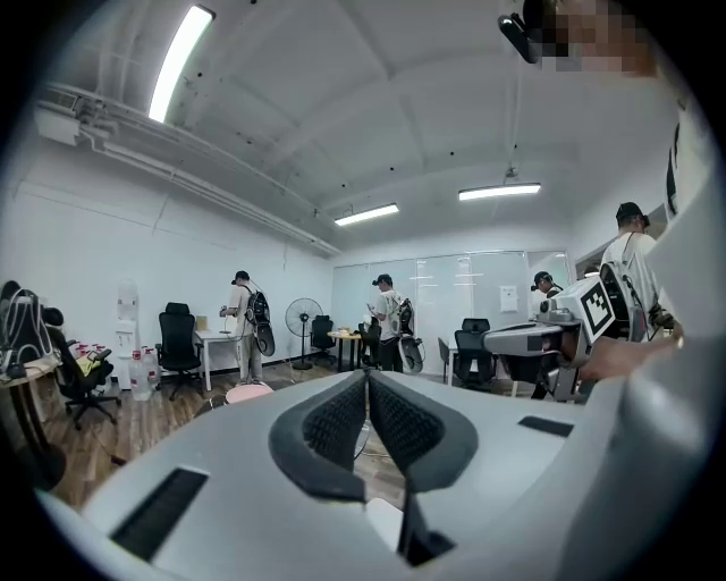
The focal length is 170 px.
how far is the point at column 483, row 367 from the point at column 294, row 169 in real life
4335 mm
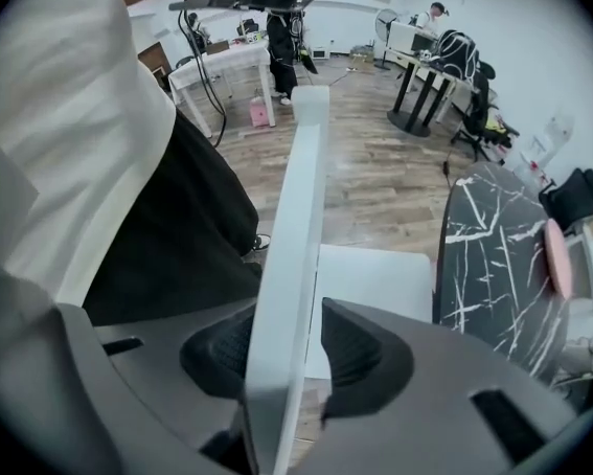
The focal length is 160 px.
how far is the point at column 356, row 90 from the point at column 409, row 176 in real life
1701 mm
